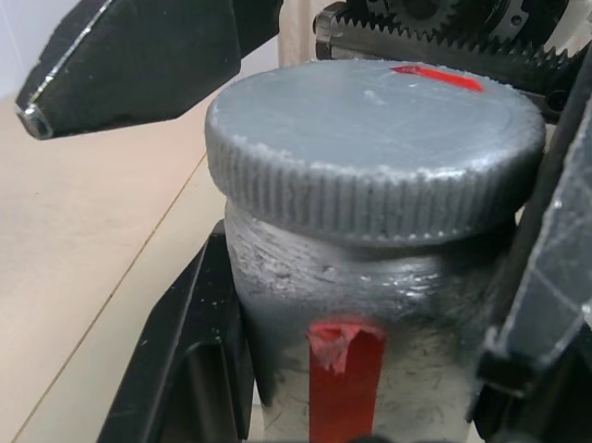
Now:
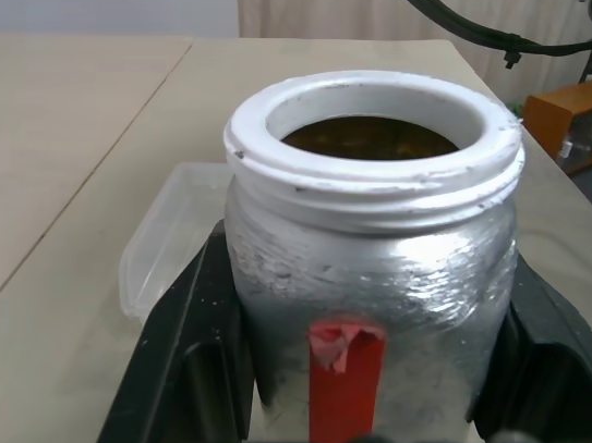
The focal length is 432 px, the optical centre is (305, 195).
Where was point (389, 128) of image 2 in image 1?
moved
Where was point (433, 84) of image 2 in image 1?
moved
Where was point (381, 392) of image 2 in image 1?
on the gripper
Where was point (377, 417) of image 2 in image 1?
on the gripper
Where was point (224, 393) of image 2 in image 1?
on the gripper
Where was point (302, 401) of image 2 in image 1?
on the gripper
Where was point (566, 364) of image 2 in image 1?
on the gripper
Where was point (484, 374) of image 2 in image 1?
on the gripper
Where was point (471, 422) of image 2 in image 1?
on the gripper
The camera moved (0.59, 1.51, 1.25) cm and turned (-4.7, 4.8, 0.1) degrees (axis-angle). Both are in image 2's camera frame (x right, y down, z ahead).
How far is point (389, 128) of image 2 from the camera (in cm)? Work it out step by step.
Same point in image 1: it moved, so can't triangulate
Depth by eye ≈ 7.4 cm
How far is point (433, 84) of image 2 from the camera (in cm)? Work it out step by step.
Same point in image 1: it moved, so can't triangulate
Depth by eye ≈ 6.8 cm
